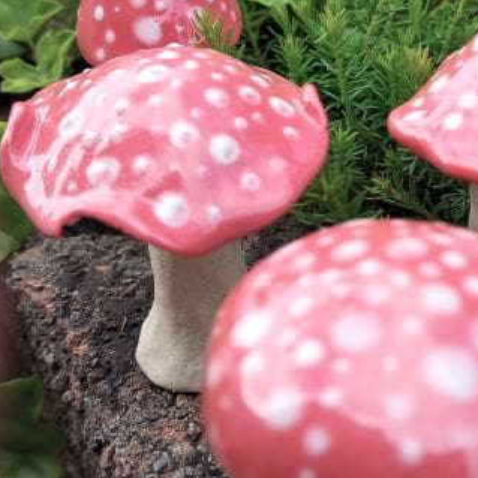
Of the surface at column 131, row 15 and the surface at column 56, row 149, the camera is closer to the surface at column 56, row 149.
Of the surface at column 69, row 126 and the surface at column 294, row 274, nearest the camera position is the surface at column 294, row 274.
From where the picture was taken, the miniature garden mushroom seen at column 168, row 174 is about 14.0 inches away.
